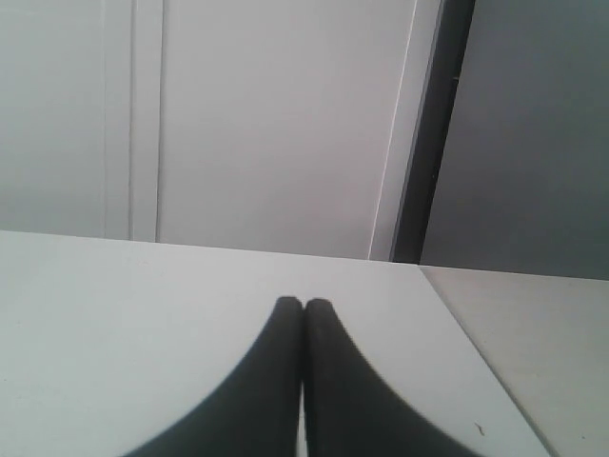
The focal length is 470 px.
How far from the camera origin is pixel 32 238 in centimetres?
68.4

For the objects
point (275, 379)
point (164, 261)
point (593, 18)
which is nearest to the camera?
point (275, 379)

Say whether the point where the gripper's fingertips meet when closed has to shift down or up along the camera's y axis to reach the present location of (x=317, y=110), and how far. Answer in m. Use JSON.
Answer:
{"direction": "up", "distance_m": 0.250}

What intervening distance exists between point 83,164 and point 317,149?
51.6cm

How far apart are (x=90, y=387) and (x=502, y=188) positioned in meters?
0.927

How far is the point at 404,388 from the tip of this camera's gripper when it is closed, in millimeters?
383

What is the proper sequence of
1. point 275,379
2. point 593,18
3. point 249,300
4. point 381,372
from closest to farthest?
point 275,379
point 381,372
point 249,300
point 593,18

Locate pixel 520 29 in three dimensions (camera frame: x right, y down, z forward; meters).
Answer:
(0.439, -0.366, 0.963)

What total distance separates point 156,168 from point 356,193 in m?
0.459

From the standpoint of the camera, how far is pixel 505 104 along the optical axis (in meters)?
1.009

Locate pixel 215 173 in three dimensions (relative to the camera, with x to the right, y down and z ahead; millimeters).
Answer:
(-201, -80, 1063)

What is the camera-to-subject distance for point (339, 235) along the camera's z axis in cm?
113.4

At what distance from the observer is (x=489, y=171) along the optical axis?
105.4cm

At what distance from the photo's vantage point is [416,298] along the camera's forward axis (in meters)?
0.647

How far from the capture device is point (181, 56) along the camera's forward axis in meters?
0.993

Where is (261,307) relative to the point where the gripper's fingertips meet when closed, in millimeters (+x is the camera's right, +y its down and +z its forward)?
(-52, 89, 453)

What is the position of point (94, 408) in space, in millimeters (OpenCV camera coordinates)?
(-172, 164, 390)

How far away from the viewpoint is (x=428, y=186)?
1.079 m

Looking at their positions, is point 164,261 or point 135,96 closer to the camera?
point 164,261

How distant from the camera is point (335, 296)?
24.50 inches

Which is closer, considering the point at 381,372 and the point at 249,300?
the point at 381,372

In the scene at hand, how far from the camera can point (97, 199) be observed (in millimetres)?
1058

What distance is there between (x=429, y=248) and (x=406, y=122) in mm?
305

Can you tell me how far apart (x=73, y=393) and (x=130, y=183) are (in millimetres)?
713

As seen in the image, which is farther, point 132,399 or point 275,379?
point 132,399

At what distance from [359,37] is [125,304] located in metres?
0.738

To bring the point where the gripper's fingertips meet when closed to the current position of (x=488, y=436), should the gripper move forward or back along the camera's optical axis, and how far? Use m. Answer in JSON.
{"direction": "forward", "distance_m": 0.293}
